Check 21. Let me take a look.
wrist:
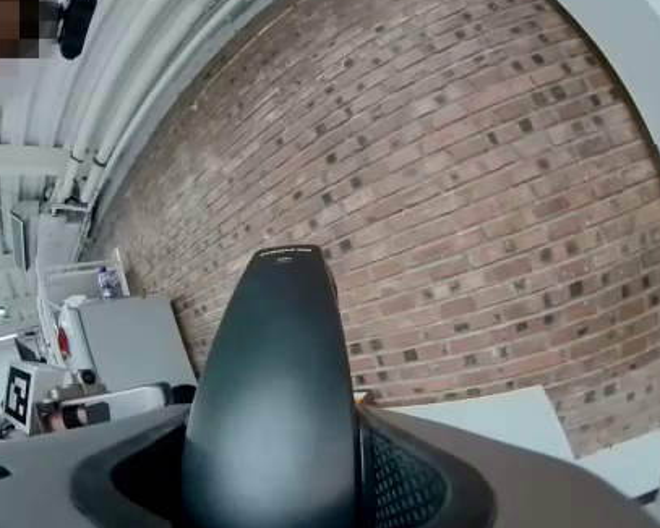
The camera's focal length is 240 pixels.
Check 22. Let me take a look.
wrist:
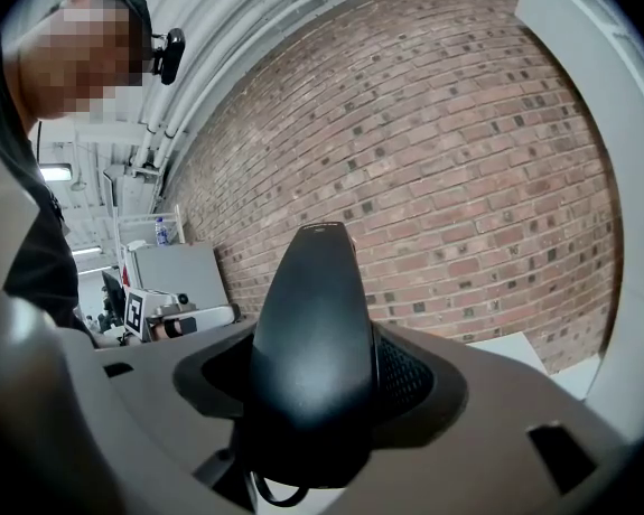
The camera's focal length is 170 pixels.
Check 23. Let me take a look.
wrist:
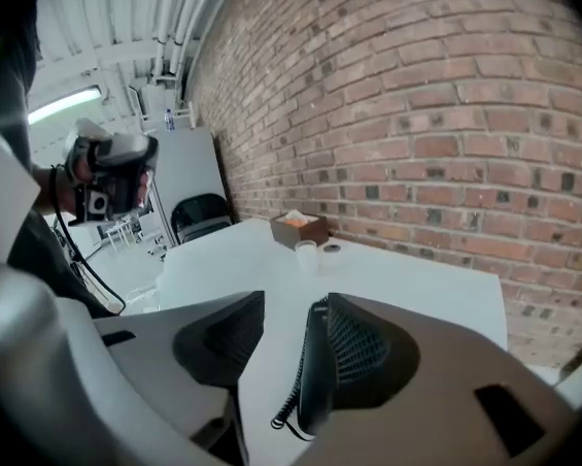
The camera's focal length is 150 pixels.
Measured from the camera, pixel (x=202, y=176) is 1.06 m away.
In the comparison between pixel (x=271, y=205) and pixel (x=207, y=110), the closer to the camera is pixel (x=271, y=205).
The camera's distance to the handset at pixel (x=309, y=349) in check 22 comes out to 0.08 m.
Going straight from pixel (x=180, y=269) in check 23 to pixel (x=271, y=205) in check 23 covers 0.56 m.
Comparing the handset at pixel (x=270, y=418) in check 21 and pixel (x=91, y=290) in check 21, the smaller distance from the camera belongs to the handset at pixel (x=270, y=418) in check 21.
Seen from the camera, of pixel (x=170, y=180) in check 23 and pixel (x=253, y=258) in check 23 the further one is pixel (x=170, y=180) in check 23.
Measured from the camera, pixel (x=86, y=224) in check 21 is 1.61 m away.
